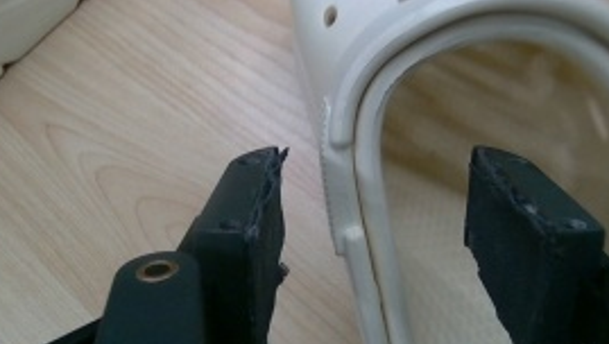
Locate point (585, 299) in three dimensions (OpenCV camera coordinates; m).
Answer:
(0.041, 0.019, 0.070)

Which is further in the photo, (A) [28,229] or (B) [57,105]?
(B) [57,105]

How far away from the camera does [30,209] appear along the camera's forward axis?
0.241 metres

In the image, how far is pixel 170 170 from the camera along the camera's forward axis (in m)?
0.230

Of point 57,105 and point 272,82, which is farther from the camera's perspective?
point 57,105

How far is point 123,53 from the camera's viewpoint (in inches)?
10.63

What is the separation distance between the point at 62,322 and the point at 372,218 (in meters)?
0.159

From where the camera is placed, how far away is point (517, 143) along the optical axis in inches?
6.95

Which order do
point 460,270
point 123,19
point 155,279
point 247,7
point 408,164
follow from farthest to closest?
1. point 123,19
2. point 247,7
3. point 408,164
4. point 460,270
5. point 155,279

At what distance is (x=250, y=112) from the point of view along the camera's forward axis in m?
0.232

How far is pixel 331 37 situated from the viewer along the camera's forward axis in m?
0.157

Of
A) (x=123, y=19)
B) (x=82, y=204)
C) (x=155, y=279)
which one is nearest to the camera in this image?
(x=155, y=279)

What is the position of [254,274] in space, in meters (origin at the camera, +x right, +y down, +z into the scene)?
(-0.007, 0.016, 0.076)

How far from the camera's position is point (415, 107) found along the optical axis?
0.195m

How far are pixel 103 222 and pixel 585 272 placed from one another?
0.205 metres

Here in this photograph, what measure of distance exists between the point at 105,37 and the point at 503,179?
0.255 m

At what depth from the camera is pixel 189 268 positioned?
0.239 ft

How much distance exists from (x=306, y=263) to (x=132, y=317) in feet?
0.441

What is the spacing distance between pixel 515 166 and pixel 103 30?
25.8 cm

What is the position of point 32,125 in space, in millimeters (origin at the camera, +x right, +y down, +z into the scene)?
(-141, -24, 264)

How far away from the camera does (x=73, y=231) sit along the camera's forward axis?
229 mm

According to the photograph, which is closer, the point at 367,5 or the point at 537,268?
the point at 537,268

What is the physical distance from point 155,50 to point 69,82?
5.0 centimetres
